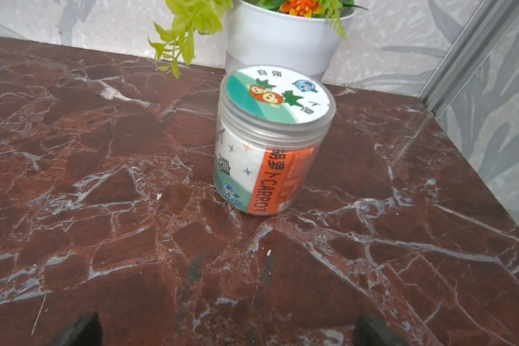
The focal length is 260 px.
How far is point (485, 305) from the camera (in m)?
0.194
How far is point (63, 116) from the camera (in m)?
0.281
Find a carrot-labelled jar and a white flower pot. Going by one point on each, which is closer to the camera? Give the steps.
Carrot-labelled jar: pixel (275, 107), depth ≈ 17.4 cm
White flower pot: pixel (267, 37), depth ≈ 22.3 cm
Depths: 17.4 < 22.3
Closer: carrot-labelled jar
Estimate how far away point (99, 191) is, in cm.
22.2
